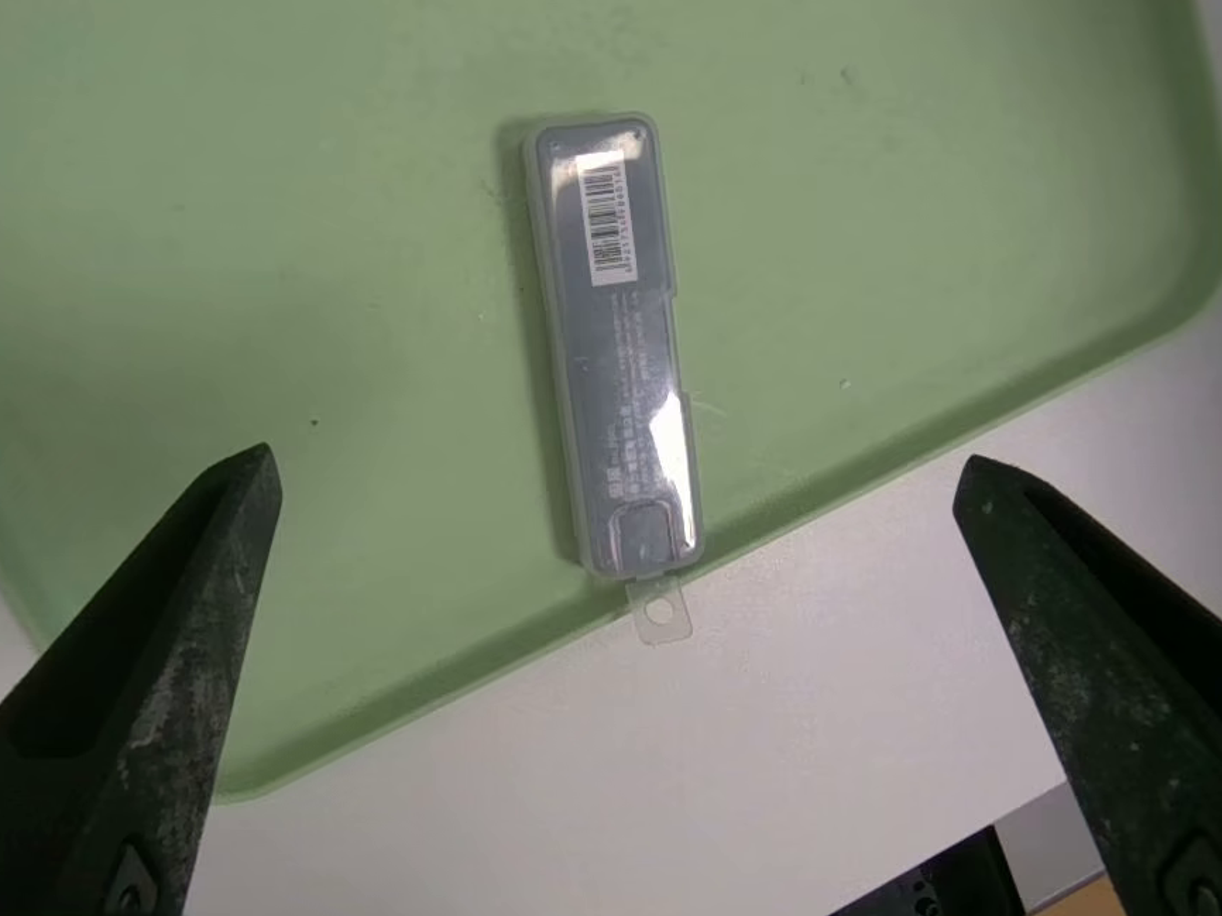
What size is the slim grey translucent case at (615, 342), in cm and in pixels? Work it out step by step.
True size: about 12.4 cm
Edges: (588, 123), (644, 575)
Apparent size = sqrt((644 - 588)^2 + (575 - 123)^2) = 455 px
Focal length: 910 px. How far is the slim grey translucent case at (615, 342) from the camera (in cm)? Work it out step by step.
Distance = focal length * true size / apparent size = 910 * 12.4 / 455 = 24.8 cm
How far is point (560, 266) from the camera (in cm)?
24.3
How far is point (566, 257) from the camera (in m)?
0.243
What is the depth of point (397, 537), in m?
0.261
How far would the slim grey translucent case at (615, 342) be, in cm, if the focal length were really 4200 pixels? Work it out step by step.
Distance = focal length * true size / apparent size = 4200 * 12.4 / 455 = 114.5 cm
